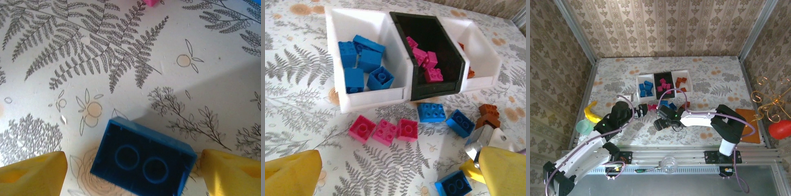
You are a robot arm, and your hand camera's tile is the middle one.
### Need the left-right offset of the black tray near 436,87 wrt the fingertips. Measure in inches.
right by 2.9

### Is the white tray near 483,78 less than 6 inches from where the fingers end?
nope

### Robot, how far forward along the gripper's pointing direction is the black tray near 436,87 from your fingertips? Measure in inches. Digits only.
8.5

